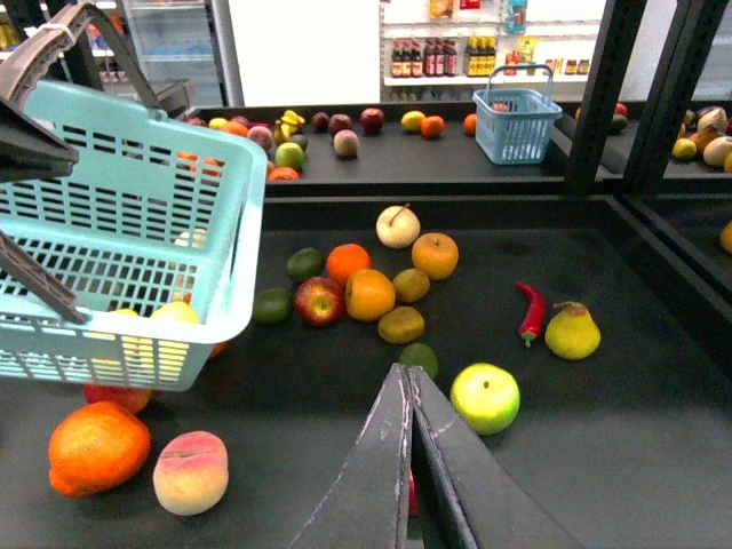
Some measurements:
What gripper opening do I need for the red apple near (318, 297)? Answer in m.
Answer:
~0.079 m
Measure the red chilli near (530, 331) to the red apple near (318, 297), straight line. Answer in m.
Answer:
~0.327 m
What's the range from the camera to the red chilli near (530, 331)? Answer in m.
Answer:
~0.691 m
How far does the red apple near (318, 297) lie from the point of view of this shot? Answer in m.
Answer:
~0.708 m
